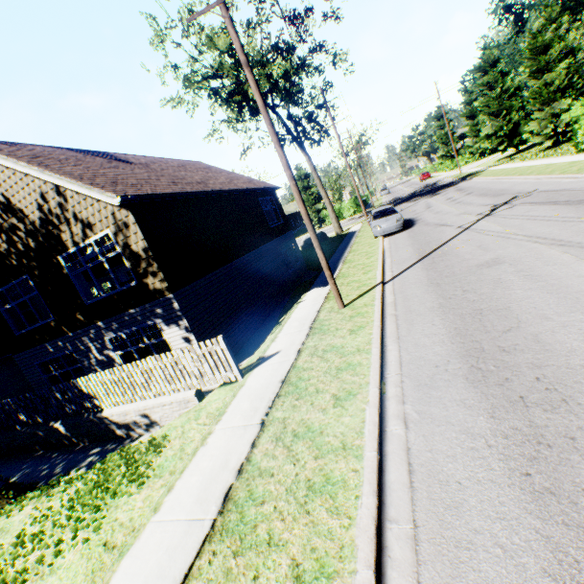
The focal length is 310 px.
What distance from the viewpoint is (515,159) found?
31303 mm

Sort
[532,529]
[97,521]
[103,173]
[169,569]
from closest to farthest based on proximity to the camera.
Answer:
[532,529] < [169,569] < [97,521] < [103,173]

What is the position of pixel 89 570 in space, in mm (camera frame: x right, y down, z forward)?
(-2743, 3765, 4200)

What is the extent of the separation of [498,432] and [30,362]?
59.3 ft

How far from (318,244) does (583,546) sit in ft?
25.2

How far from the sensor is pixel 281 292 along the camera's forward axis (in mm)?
19014

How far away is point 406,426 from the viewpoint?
4367 mm

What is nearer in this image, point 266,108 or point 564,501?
point 564,501

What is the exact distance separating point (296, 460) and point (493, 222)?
1236cm

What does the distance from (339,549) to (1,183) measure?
1523 centimetres

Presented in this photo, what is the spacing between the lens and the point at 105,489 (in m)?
5.65

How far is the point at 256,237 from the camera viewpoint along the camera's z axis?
1809cm

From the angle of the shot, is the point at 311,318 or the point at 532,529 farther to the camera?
the point at 311,318

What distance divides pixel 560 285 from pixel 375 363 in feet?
13.2

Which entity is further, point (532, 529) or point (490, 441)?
point (490, 441)

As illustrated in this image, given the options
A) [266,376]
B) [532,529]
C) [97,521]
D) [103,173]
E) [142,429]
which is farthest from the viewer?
[103,173]

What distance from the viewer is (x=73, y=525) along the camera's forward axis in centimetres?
505

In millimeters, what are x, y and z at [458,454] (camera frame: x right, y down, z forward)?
(1959, 1903, 3655)

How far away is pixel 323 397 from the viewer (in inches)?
220

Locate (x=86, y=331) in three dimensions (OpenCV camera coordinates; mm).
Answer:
(-8360, 1598, 12453)

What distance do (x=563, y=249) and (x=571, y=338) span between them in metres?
4.17

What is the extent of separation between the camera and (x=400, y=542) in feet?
9.98

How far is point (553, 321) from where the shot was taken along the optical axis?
517 centimetres
